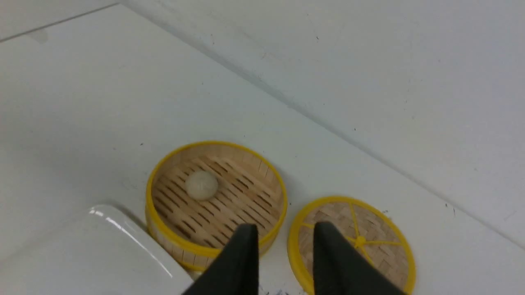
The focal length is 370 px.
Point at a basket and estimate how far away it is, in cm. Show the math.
Pixel: (192, 225)
Endpoints: (146, 221), (283, 183)
Apparent span = √((283 - 146)² + (221 - 183)²) = 142 px
Real span ≈ 22.7 cm
Distance = focal length · real span / apparent span = 370 · 22.7 / 142 = 59.1 cm
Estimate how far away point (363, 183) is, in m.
0.766
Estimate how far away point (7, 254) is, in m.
0.520
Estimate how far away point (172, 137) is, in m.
0.739
